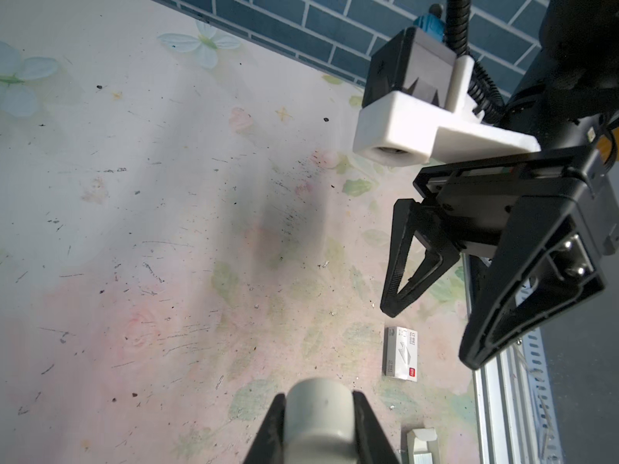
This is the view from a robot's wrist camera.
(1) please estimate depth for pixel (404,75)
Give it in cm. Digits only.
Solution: 11.3
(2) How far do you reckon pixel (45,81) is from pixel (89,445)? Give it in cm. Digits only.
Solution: 37.2
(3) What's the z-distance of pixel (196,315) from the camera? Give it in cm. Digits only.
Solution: 27.1
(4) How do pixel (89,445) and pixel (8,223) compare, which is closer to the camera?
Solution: pixel (89,445)
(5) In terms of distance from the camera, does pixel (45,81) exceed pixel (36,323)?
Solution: Yes.
